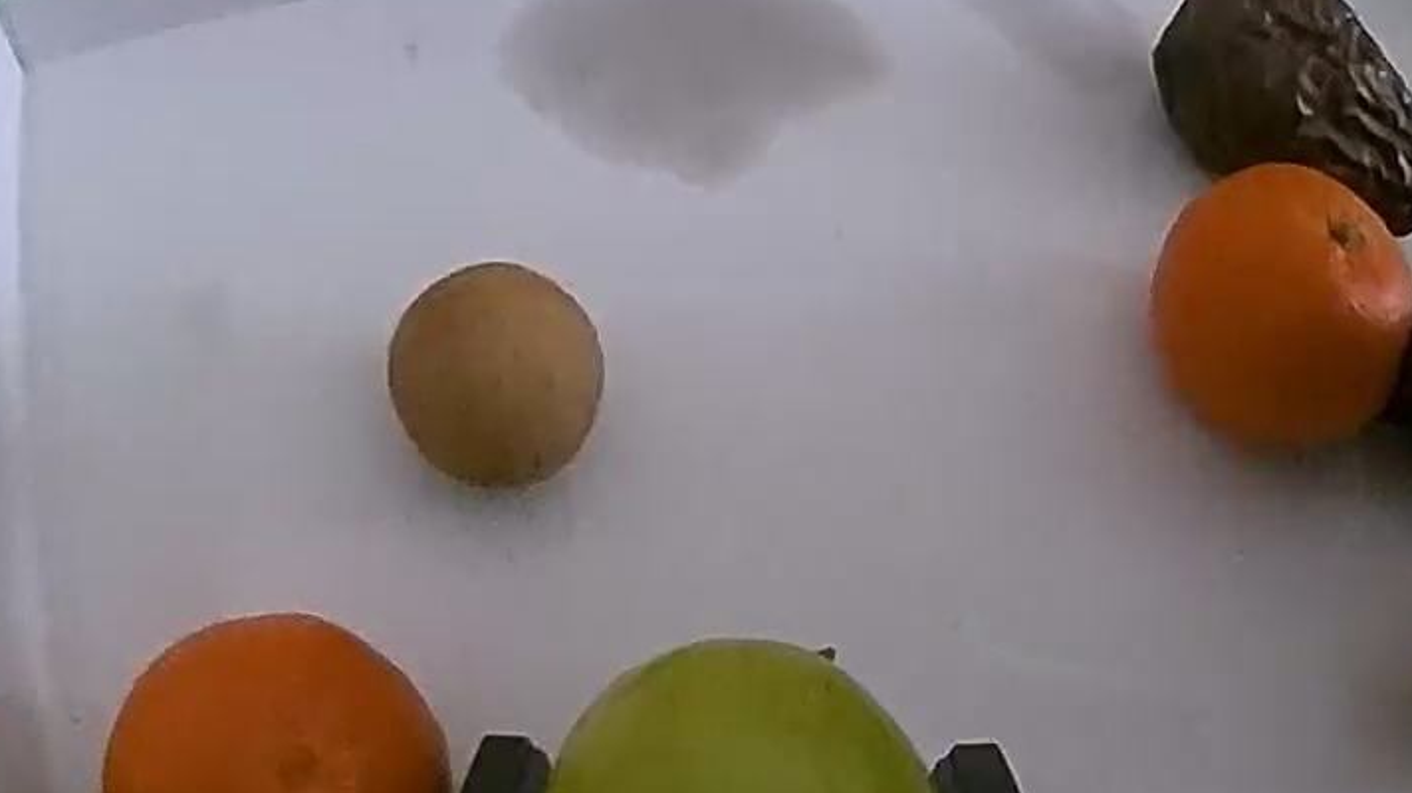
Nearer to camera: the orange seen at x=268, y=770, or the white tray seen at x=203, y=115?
the orange
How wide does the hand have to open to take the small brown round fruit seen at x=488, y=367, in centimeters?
2.4 cm
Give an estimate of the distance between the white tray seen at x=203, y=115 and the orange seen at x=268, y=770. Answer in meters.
0.109 m
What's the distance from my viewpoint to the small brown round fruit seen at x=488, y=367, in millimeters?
131 mm
